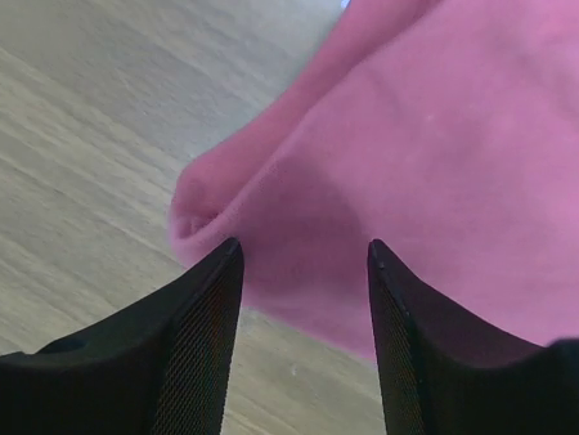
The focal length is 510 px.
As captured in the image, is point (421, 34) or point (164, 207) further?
point (164, 207)

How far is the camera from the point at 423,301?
95mm

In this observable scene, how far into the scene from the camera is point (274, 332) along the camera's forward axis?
195 millimetres

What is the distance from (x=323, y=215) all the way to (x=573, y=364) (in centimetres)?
13.7

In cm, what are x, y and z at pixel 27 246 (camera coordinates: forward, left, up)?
(20.4, 10.2, -1.1)

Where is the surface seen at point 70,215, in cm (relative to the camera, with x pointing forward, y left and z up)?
(19.6, 8.3, 0.1)

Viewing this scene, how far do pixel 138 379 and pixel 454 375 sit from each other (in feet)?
0.143

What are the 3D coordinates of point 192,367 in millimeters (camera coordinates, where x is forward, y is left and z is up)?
(99, 18, -28)

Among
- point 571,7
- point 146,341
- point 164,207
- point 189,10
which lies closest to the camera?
point 146,341

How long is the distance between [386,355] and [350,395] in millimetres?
95

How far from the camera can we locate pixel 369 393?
0.195 metres

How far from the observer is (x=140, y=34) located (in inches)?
6.65

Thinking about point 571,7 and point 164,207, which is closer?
point 571,7

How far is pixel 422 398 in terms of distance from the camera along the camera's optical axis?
71 millimetres

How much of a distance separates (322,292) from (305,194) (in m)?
0.036

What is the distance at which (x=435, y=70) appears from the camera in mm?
150

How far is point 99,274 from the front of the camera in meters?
0.202

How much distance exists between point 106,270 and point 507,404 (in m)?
0.180

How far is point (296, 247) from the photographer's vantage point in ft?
0.574

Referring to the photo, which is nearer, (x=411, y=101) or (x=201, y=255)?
(x=411, y=101)

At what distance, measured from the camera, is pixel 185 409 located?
96mm

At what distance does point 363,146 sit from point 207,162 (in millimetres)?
54

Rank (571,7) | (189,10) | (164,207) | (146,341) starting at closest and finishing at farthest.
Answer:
(146,341) → (571,7) → (189,10) → (164,207)
